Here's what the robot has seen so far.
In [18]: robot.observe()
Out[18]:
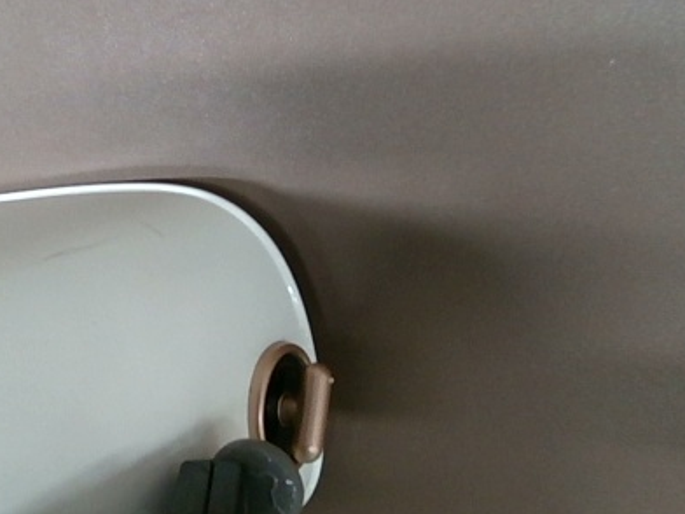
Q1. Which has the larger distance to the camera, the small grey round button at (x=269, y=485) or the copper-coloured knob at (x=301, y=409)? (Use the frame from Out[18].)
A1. The copper-coloured knob

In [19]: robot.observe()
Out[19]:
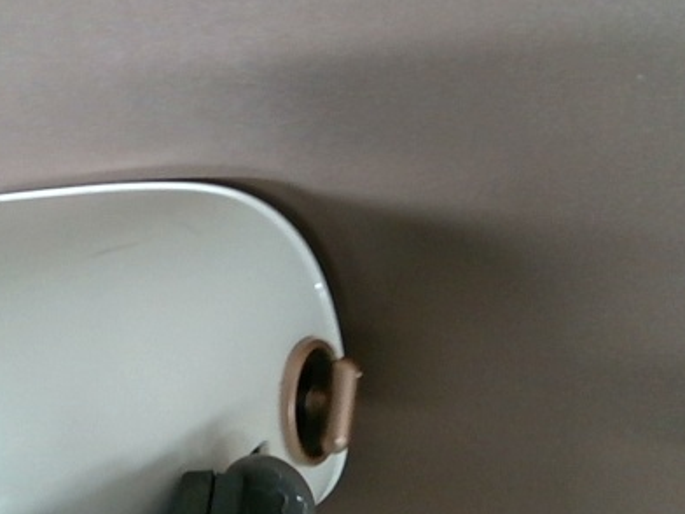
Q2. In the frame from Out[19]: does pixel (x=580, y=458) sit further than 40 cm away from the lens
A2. No

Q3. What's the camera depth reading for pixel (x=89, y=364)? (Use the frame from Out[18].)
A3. About 14.2 cm

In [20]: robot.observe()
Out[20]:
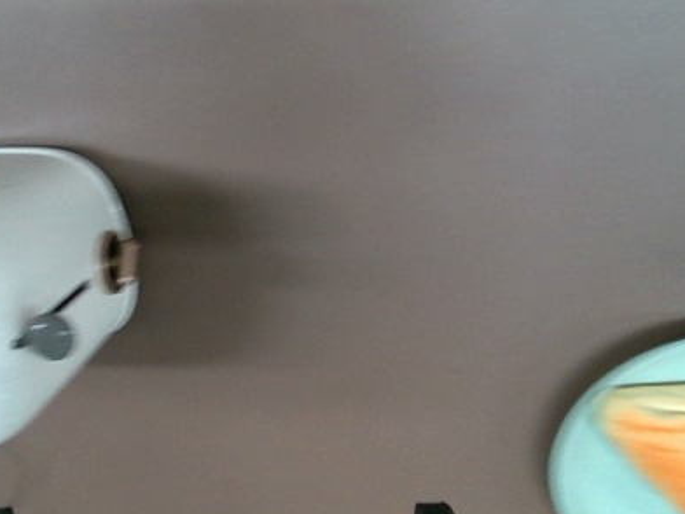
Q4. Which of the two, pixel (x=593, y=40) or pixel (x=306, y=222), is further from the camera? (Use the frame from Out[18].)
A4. Pixel (x=306, y=222)

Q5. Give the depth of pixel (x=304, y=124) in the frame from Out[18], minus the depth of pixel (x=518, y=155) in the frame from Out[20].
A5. -17.7 cm

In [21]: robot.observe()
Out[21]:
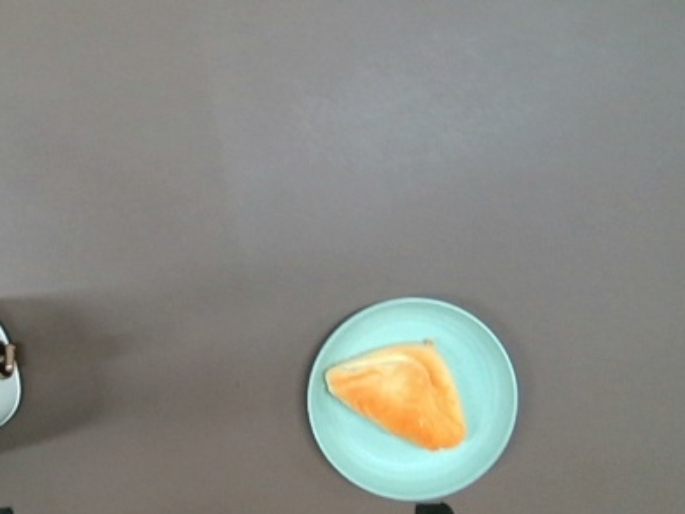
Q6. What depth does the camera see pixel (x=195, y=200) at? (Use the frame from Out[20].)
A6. About 42.6 cm

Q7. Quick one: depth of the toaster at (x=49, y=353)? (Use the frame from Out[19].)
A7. About 13.7 cm

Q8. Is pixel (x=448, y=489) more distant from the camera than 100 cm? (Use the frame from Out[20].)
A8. No

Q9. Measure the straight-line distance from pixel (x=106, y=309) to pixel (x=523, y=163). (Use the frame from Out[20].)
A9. About 26.1 cm

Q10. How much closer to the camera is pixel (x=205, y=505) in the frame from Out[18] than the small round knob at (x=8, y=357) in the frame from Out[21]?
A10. 48.2 cm

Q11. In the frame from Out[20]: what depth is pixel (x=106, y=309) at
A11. About 39.9 cm

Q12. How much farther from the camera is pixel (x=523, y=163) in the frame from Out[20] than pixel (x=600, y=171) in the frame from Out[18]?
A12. 20.5 cm

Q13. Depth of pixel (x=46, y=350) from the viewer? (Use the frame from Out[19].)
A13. About 13.7 cm

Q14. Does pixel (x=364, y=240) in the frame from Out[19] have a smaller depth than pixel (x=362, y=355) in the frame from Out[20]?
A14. Yes

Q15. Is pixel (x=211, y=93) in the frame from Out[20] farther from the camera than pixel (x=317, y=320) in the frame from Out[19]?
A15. Yes

